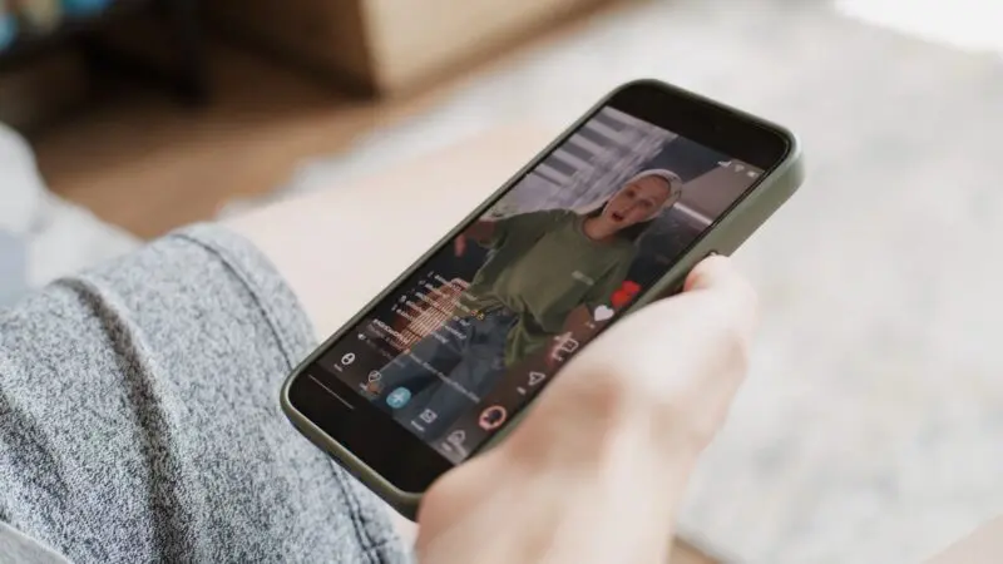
Q: Depth to the green phone case seen at (671, 282), please.
A) 259 mm
B) 471 mm
A: B) 471 mm
Q: What size is the smartphone seen at (537, 283) along its longest edge?
A) 154 mm
B) 96 mm
A: A) 154 mm
Q: What is the longest dimension of the green phone case seen at (671, 282)?
A) 156 mm
B) 263 mm
A: A) 156 mm
